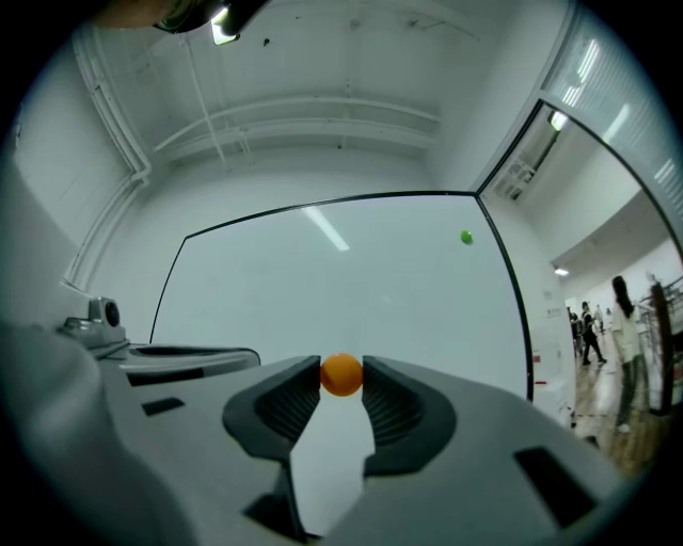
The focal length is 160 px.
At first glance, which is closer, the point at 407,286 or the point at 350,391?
the point at 350,391

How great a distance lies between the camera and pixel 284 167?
153.4cm

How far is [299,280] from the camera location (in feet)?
1.18

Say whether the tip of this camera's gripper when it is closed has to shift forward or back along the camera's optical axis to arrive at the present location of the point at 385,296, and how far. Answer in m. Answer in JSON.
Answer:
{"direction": "forward", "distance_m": 0.199}

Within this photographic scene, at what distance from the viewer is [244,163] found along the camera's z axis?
1.57 m

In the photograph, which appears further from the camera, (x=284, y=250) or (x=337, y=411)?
(x=284, y=250)

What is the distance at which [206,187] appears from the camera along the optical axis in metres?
1.42

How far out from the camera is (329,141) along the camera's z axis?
170.9 cm

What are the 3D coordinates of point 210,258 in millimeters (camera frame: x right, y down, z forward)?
(-460, -50, 469)

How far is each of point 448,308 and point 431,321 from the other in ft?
0.14

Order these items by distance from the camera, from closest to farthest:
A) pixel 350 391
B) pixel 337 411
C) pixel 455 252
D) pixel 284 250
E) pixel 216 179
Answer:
pixel 350 391, pixel 337 411, pixel 455 252, pixel 284 250, pixel 216 179

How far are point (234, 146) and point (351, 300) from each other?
8.723ft

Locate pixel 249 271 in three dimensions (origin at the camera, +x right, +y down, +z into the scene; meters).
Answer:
(-0.255, -0.004, 0.403)

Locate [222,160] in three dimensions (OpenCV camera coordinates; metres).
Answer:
(-1.339, -1.255, 1.329)

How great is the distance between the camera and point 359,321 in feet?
0.97

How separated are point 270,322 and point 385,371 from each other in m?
0.32

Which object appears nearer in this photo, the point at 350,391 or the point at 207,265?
the point at 350,391

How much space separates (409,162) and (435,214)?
1971 millimetres

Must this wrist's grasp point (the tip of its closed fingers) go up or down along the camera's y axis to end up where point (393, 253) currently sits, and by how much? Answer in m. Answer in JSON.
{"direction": "up", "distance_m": 0.096}

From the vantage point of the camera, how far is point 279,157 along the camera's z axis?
1.62 m

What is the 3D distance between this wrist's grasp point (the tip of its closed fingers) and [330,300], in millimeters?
220

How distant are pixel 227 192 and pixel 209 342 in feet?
5.56

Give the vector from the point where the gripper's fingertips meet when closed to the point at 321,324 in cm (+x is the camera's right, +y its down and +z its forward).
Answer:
(-3.4, 4.9, 20.0)

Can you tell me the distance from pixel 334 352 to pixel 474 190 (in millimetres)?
1602

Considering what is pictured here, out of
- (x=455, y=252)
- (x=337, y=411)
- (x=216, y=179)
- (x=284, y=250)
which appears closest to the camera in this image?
(x=337, y=411)

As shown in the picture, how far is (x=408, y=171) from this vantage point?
1651mm

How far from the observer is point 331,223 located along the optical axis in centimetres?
41.3
